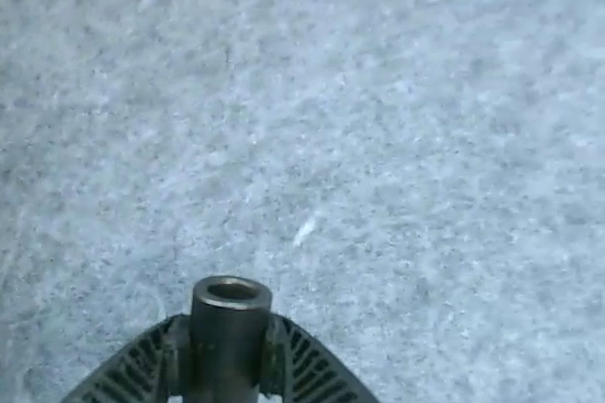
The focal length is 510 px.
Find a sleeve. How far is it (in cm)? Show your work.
Location: (221, 386)
Edge pixels: (189, 355), (261, 363)
Span in pixels = sqrt((261 - 189)^2 + (363 - 355)^2) = 72 px
Physical span: about 1.7 cm
Depth = focal length * physical span / span in pixels = 510 * 1.7 / 72 = 12.0 cm
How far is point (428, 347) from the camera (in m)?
0.157
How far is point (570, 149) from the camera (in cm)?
16.0
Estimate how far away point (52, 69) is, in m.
0.193
